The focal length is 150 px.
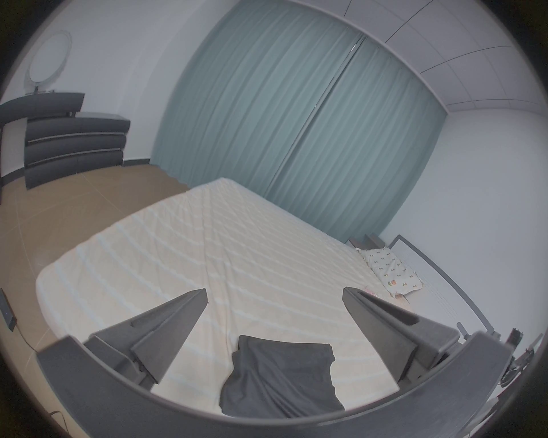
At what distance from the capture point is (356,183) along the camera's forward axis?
159.3cm

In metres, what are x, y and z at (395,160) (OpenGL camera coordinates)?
(1.513, 0.723, -1.439)

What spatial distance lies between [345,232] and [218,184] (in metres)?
1.637

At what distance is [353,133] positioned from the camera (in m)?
1.392

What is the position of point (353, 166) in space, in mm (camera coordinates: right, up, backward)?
(922, 602, -1527)

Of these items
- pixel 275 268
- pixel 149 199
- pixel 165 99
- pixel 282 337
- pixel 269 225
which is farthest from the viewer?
pixel 165 99

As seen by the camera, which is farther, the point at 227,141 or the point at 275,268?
the point at 227,141

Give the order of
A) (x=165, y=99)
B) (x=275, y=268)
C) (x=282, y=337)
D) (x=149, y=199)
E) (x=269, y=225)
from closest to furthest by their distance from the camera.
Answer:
(x=282, y=337)
(x=275, y=268)
(x=269, y=225)
(x=149, y=199)
(x=165, y=99)

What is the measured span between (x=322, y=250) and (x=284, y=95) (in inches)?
62.94

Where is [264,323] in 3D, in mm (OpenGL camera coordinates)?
(-27, -302, -376)

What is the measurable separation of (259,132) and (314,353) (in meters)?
1.786

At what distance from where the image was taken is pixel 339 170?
155.7 centimetres

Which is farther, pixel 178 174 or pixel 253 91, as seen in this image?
pixel 178 174

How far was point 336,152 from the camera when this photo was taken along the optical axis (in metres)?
1.488

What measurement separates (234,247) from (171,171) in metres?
1.784

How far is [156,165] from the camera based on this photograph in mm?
1662

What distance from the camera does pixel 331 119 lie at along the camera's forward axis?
135.8cm

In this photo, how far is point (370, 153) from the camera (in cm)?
144.6

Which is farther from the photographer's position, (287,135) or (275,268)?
(287,135)

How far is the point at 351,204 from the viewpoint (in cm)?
169.6

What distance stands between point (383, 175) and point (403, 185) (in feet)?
1.251

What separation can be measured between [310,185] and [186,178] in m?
1.564

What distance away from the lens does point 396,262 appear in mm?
1227
